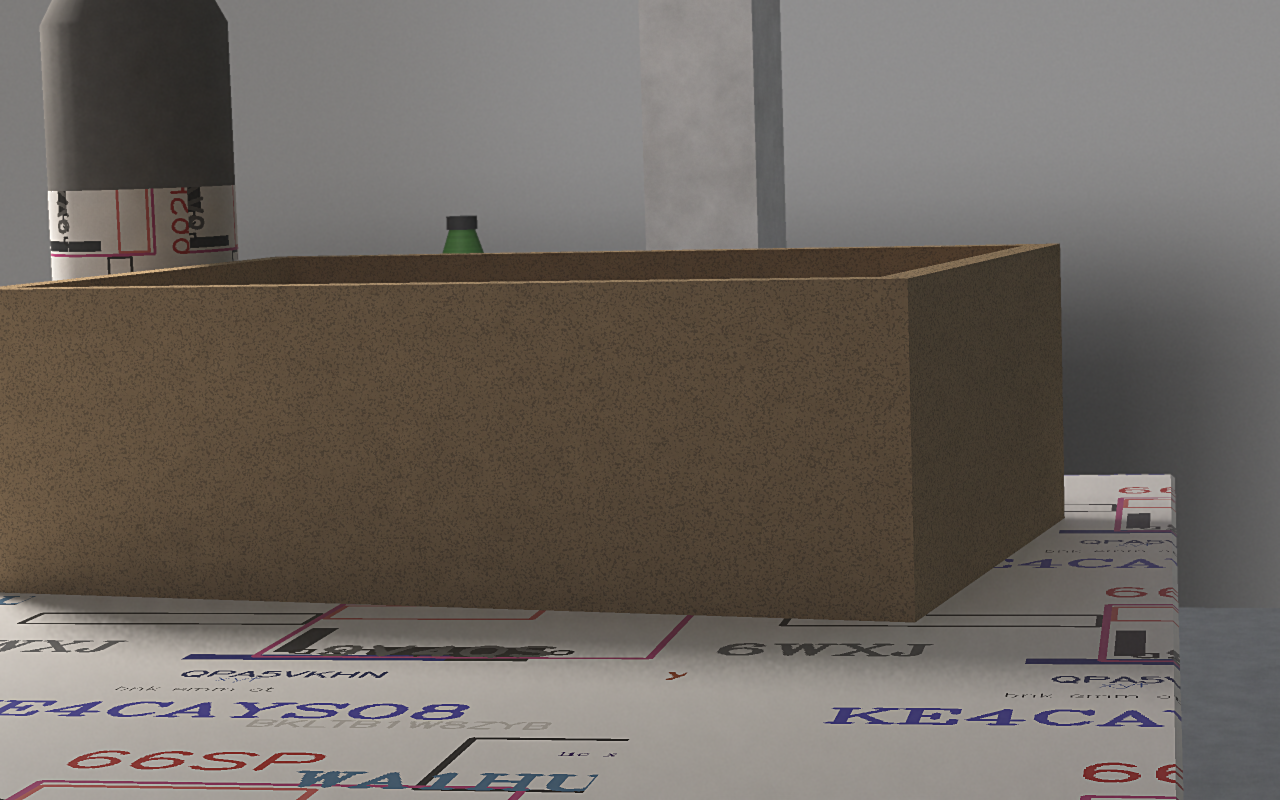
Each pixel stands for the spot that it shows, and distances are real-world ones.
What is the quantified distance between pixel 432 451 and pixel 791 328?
5.78 inches

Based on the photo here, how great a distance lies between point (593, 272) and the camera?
1245 millimetres

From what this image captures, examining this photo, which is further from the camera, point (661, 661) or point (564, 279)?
point (564, 279)

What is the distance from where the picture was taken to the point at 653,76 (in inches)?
117.64

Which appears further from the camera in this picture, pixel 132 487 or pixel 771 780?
pixel 132 487

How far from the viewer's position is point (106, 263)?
126.2 centimetres

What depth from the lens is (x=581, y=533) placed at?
0.992 m

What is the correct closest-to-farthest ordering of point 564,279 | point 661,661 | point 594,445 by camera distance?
1. point 661,661
2. point 594,445
3. point 564,279

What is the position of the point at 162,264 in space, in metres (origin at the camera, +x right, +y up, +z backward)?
(-0.221, 0.063, -1.263)

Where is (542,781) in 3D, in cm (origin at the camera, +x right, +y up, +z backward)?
(-2.6, -10.2, -73.2)

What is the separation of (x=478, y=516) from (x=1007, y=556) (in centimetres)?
22.3

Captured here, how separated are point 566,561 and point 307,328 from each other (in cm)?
13.3

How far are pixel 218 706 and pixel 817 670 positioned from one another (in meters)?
0.189

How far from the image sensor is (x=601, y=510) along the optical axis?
988 millimetres

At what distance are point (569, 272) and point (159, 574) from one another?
0.278 m

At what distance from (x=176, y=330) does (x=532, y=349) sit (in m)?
0.147

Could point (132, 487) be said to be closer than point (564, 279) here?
Yes

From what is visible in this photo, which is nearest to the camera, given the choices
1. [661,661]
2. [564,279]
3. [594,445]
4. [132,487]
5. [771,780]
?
[771,780]

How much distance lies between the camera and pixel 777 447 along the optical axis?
0.962 meters

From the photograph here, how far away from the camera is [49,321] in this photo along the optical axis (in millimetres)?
1060

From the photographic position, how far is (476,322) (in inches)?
39.27

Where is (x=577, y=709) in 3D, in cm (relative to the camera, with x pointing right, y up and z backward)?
(-1.9, -9.3, -82.3)

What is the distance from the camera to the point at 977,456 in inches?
40.89
